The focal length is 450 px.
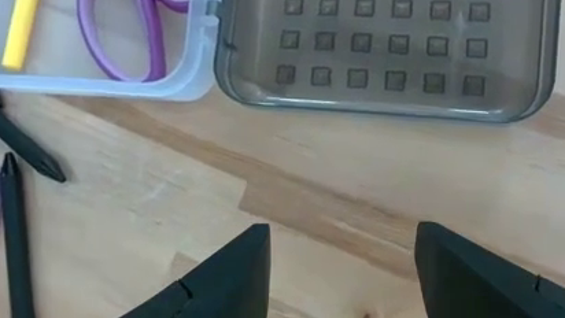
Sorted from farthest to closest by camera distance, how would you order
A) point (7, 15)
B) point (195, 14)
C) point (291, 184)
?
point (7, 15) > point (291, 184) > point (195, 14)

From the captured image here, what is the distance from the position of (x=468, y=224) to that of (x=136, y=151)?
0.535ft

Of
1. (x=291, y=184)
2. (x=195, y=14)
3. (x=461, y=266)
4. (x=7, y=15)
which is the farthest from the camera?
(x=7, y=15)

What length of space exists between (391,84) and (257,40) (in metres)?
0.066

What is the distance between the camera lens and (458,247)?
3.45 inches

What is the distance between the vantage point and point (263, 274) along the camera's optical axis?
0.094 meters

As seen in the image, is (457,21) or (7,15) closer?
(457,21)

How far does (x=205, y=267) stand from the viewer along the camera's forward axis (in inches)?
3.10

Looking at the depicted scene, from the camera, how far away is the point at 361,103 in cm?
19.9

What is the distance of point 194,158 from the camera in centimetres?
22.3

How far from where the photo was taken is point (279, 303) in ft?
0.668

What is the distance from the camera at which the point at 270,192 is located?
212 millimetres

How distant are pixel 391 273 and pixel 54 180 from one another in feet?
0.572

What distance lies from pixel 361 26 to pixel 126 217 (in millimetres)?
147

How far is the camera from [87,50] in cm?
24.1

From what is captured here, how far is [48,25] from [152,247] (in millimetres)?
134

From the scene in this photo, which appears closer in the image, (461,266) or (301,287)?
(461,266)

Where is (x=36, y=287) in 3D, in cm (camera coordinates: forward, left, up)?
(23.3, 12.5, -6.6)

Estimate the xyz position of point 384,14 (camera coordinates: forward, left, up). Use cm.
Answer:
(20.4, -4.7, 6.6)

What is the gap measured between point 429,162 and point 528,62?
0.197 ft

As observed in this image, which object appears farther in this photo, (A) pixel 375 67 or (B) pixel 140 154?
(B) pixel 140 154

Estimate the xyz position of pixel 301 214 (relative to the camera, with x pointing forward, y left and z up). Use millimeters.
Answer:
(207, -9, -26)

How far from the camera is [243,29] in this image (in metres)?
0.208
